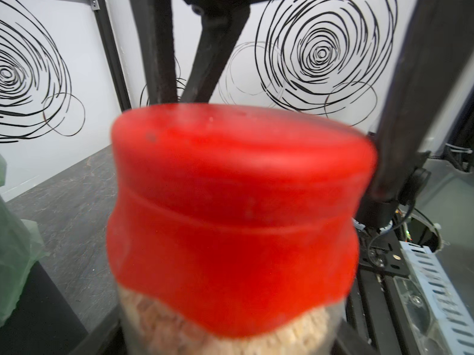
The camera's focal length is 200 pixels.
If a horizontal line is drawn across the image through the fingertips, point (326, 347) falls below it.
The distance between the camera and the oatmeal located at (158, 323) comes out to 0.047 m.
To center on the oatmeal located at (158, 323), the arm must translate left.
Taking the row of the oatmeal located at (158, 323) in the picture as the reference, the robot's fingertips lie above it.
